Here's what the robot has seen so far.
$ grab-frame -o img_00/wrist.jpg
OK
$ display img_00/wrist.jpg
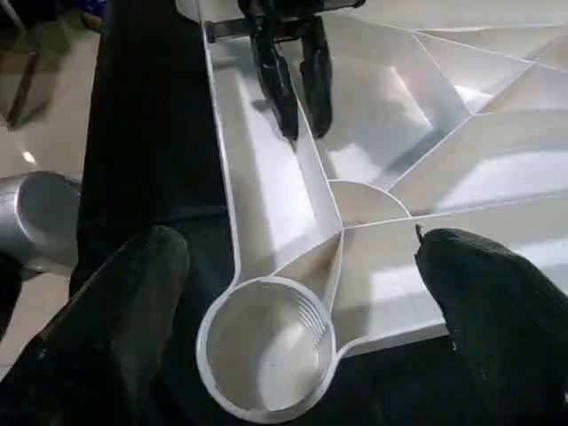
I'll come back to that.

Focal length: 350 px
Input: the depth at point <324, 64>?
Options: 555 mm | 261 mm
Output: 261 mm
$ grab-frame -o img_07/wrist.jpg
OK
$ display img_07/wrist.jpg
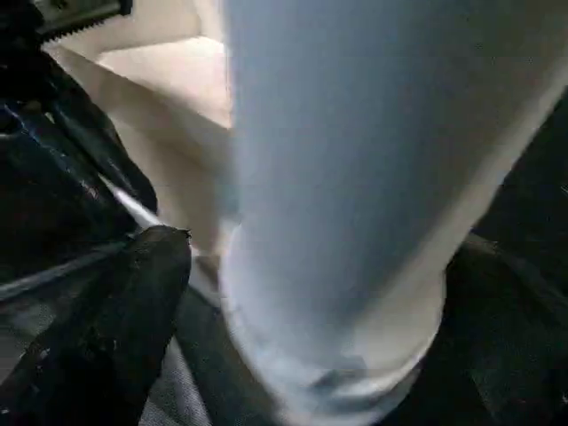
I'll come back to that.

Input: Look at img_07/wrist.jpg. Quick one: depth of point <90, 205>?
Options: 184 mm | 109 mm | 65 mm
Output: 184 mm
